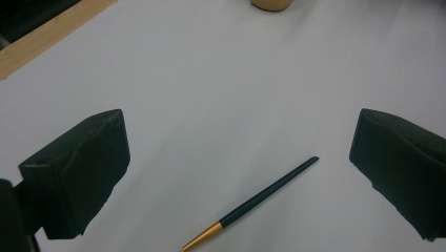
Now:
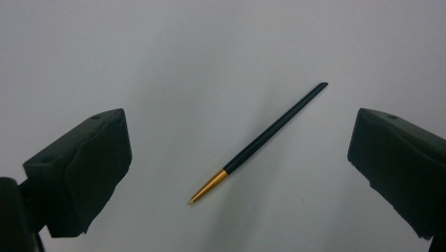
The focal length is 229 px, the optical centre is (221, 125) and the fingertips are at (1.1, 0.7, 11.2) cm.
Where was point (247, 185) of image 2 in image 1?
[243, 240]
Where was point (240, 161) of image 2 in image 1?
[235, 216]
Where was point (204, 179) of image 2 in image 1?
[198, 230]
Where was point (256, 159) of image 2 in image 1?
[250, 218]
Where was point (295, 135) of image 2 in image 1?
[288, 200]
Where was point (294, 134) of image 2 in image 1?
[288, 199]
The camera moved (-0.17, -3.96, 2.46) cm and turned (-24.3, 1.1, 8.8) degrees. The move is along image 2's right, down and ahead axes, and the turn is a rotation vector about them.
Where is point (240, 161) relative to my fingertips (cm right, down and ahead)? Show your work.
Match in image 1: (235, 216)
Lens distortion: small
With the camera's turn undone = (235, 216) rotated by (24.3, -1.1, -8.8) degrees = (235, 112)
Shift in y = 112 - 161 = -49 px
Pixels from centre = 112 - 125 = -13 px
Depth = (focal length · move down - pixels from centre · move ahead) / shift = (229 · (-3.96) - (-13) · 2.46) / (-49) = (-906.84 - (-31.98)) / (-49) = -874.86 / (-49) = 17.9 cm
Right of the camera = (x - centre x) · depth / focal length = (240 - 221) · 17.9 / 229 = 1.5 cm
Down from the camera = (y - centre y) · depth / focal length = (161 - 125) · 17.9 / 229 = 2.8 cm
Offset = (right, down, depth) - fingertips = (1.5, 2.8, 17.9) - (1.1, 0.7, 11.2) = (0.4, 2.1, 6.7) cm
Between the fingers? no
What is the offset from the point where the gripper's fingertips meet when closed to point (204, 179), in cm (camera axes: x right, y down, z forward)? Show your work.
Match in image 1: (198, 230)
Lens distortion: small
With the camera's turn undone = (198, 230) rotated by (24.3, -1.1, -8.8) degrees = (204, 129)
Shift in y = 129 - 179 = -50 px
Pixels from centre = 129 - 125 = 4 px
Depth = (focal length · move down - pixels from centre · move ahead) / shift = (229 · (-3.96) - 4 · 2.46) / (-50) = (-906.84 - 9.84) / (-50) = -916.68 / (-50) = 18.3 cm
Right of the camera = (x - centre x) · depth / focal length = (204 - 221) · 18.3 / 229 = -1.4 cm
Down from the camera = (y - centre y) · depth / focal length = (179 - 125) · 18.3 / 229 = 4.3 cm
Offset = (right, down, depth) - fingertips = (-1.4, 4.3, 18.3) - (1.1, 0.7, 11.2) = (-2.5, 3.6, 7.1) cm
Between the fingers? no
